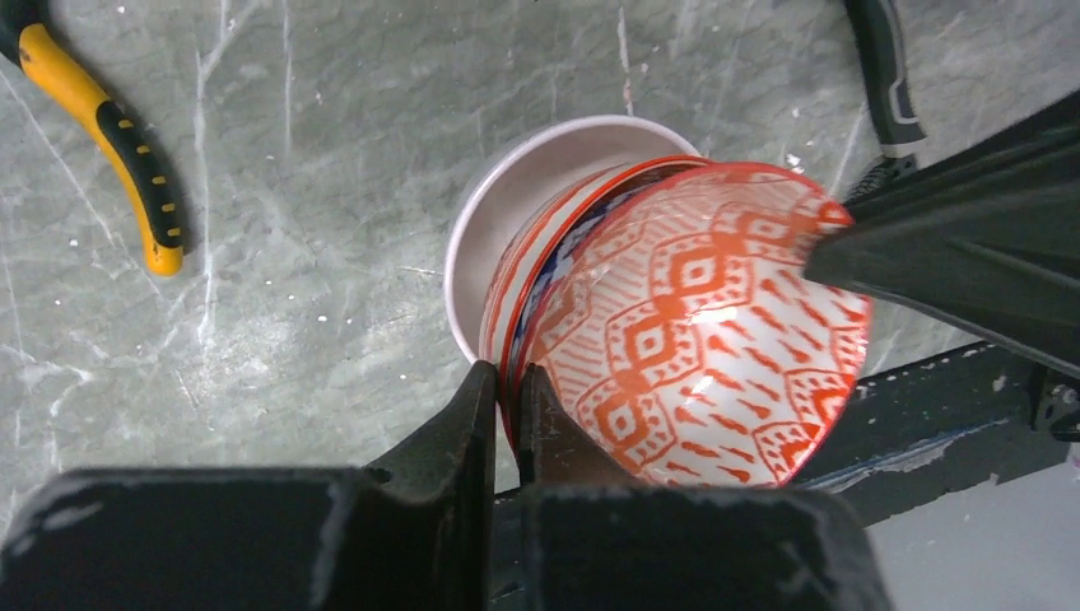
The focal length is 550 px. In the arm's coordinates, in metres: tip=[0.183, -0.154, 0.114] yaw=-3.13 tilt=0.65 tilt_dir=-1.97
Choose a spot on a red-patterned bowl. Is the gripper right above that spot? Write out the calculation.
Red-patterned bowl: at (712, 330)
Spot straight below the gripper: (465, 290)
Gap right in the picture ≈ 0.070 m
Gap up in the picture ≈ 0.001 m
Picture right, in the arm's axes = (cos(yaw), sin(yaw)) = (cos(-3.13), sin(-3.13)) = (-1.000, -0.012)
Picture up, in the arm's axes = (-sin(yaw), cos(yaw)) = (0.012, -1.000)
Move = gap right · picture right + gap up · picture up = 0.070 · (-1.000, -0.012) + 0.001 · (0.012, -1.000) = (-0.070, -0.002) m
Target = tip + move = (0.183, -0.154) + (-0.070, -0.002) = (0.113, -0.156) m
Distance to move = √((-0.070)² + (-0.002)²) = 0.070 m
Lined up (within 0.02 m)? 0.070 ≥ 0.02, so no
